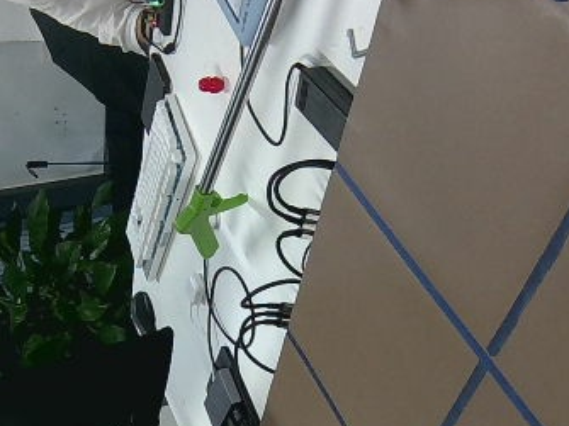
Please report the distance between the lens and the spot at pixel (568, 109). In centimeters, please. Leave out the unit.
48.8
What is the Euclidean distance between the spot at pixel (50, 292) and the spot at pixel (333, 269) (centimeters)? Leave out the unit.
246.6
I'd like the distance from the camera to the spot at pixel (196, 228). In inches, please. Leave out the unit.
42.4
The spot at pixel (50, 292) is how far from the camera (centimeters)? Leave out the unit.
302.8
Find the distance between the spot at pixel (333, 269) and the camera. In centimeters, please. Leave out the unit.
77.3
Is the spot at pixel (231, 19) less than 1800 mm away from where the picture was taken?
Yes
